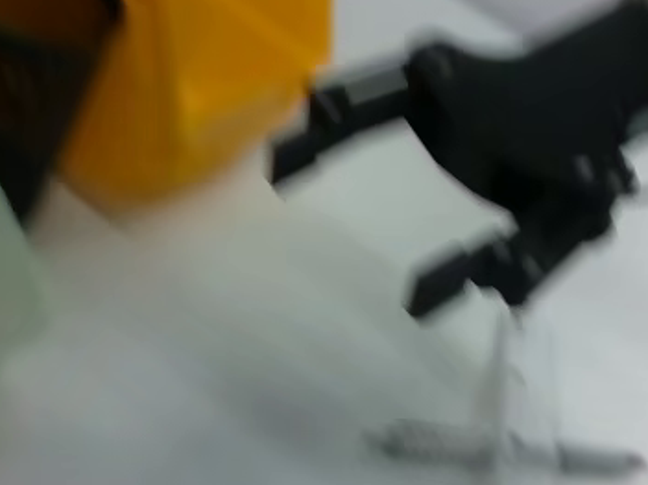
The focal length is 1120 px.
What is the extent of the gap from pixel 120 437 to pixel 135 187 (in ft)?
0.447

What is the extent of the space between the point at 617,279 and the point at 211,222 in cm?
26.0

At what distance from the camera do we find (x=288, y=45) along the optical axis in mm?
584

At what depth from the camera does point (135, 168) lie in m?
0.501

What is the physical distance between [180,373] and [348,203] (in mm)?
171

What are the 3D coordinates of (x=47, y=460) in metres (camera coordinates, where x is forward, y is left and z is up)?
(0.393, 0.099, -0.078)

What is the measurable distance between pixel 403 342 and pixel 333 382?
5.8 cm

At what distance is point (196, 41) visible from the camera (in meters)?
0.584

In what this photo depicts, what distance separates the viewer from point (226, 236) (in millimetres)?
523

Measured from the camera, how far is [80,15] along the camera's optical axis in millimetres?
458

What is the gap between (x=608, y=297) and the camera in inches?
25.38

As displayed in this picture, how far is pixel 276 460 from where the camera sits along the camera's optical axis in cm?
44.6

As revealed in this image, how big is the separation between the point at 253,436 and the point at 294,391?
3.7 cm

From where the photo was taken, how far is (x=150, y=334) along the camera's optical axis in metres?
0.458

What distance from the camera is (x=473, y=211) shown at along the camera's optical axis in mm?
652

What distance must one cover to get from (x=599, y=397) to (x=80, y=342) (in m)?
0.276

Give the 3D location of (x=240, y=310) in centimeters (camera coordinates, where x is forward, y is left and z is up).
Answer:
(49.7, 3.7, -3.0)

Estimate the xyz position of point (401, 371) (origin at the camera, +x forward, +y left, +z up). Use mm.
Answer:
(523, -36, -60)
